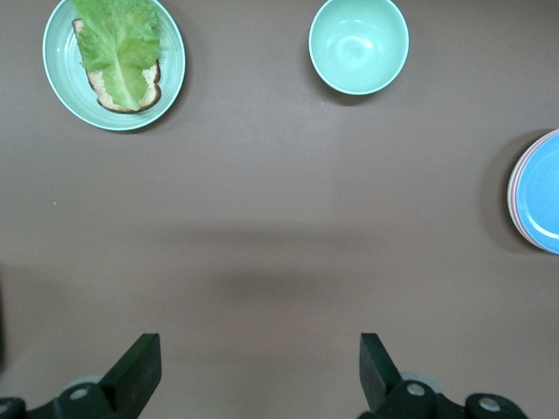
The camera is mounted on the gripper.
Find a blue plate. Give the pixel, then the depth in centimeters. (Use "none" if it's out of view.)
<543, 192>, 52.4 cm
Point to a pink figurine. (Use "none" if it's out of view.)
none
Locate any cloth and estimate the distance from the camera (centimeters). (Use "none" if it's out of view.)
none
